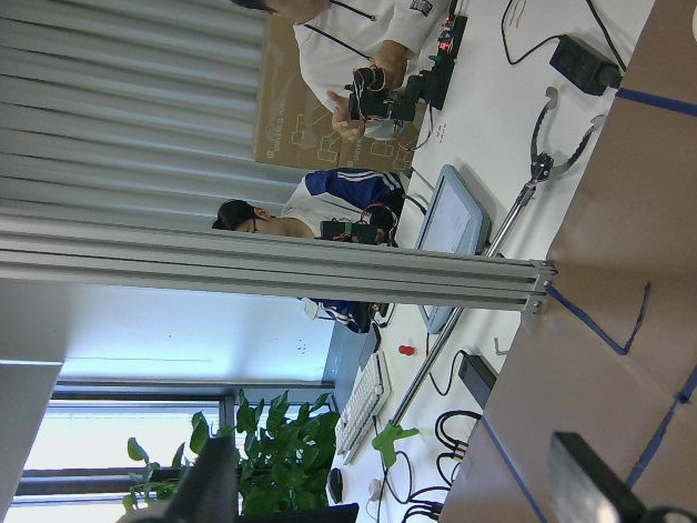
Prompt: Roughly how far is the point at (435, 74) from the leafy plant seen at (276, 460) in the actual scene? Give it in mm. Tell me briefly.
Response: approx 2471 millimeters

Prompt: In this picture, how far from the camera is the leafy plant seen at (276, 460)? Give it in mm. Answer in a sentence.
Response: Its depth is about 2966 millimeters.

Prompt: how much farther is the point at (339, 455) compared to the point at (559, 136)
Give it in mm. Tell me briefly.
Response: Close to 897 millimeters.

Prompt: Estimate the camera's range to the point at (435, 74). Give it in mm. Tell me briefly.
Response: Roughly 1142 millimeters.

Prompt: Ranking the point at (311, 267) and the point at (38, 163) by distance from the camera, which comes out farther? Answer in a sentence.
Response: The farther one is the point at (38, 163).

